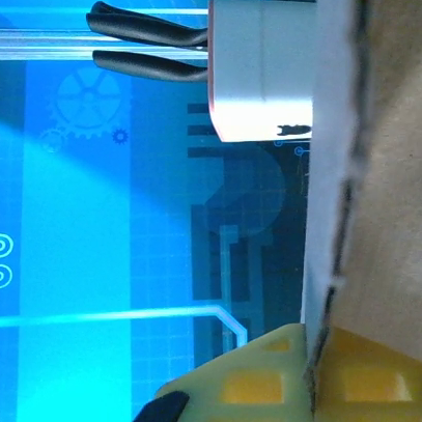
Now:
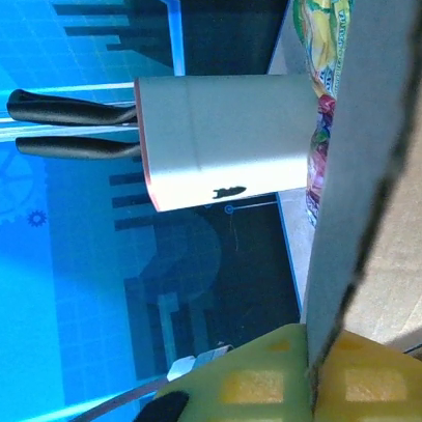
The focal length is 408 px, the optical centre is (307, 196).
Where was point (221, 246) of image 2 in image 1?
[286, 187]
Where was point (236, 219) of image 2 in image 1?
[304, 162]
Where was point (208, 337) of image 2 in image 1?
[263, 273]
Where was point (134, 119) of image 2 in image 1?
[205, 42]
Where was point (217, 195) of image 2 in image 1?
[281, 132]
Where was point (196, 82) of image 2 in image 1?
[272, 7]
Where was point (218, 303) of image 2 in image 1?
[276, 242]
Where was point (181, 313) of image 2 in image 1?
[240, 246]
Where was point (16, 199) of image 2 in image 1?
[103, 116]
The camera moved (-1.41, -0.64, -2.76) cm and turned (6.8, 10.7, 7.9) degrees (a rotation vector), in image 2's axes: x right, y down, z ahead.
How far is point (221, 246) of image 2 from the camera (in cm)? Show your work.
Match in image 1: (286, 187)
Lens distortion: small
Corrected for the turn = (286, 187) rotated by (-6.8, -10.7, -7.9) degrees = (210, 244)
Parallax in x = 210 - 221 = -11 px
Pixels from centre = 210 - 307 = -97 px
Depth = (focal length * move right - pixels from centre * move ahead) / parallax = (408 * (-1.41) - (-97) * (-2.76)) / (-11) = (-575.28 - 267.72) / (-11) = -843 / (-11) = 76.6 cm
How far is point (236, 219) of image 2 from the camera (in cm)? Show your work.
Match in image 1: (304, 162)
Lens distortion: small
Corrected for the turn = (304, 162) rotated by (-6.8, -10.7, -7.9) degrees = (226, 216)
Parallax in x = 226 - 236 = -10 px
Pixels from centre = 226 - 307 = -81 px
Depth = (focal length * move right - pixels from centre * move ahead) / parallax = (408 * (-1.41) - (-81) * (-2.76)) / (-10) = (-575.28 - 223.56) / (-10) = -798.84 / (-10) = 79.9 cm
